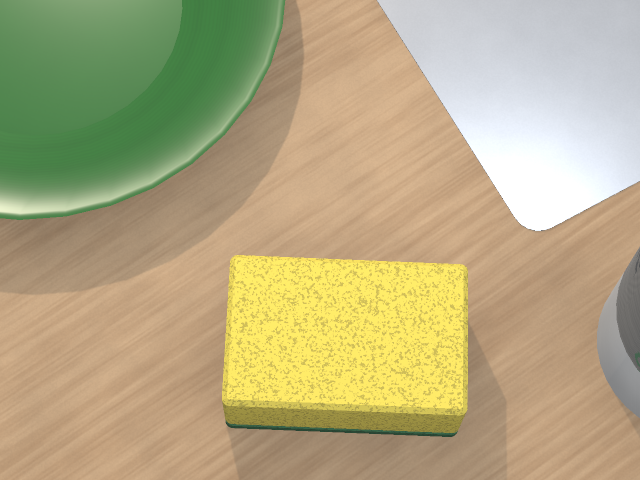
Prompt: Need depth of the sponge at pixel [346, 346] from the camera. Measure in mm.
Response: 585 millimetres

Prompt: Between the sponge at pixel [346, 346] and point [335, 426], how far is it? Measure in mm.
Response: 37 millimetres

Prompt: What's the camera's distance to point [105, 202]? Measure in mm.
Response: 621 millimetres

